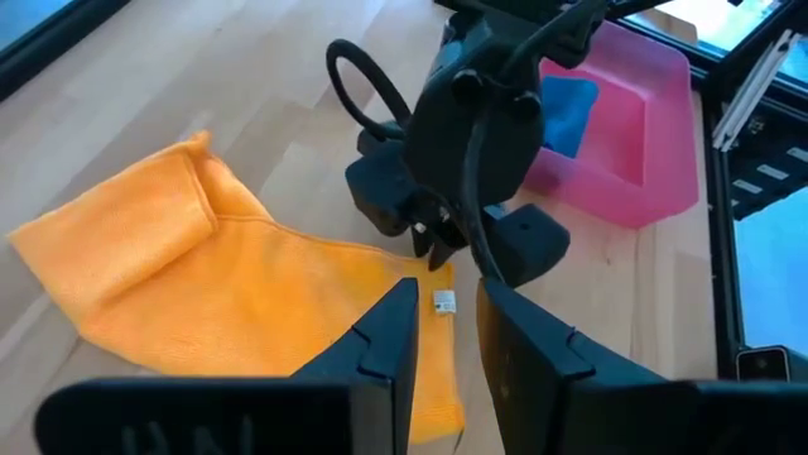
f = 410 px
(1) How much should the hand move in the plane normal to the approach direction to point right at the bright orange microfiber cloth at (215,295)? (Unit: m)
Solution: left: 0.165 m, down: 0.103 m
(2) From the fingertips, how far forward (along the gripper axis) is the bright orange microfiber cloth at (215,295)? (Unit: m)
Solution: about 0.191 m
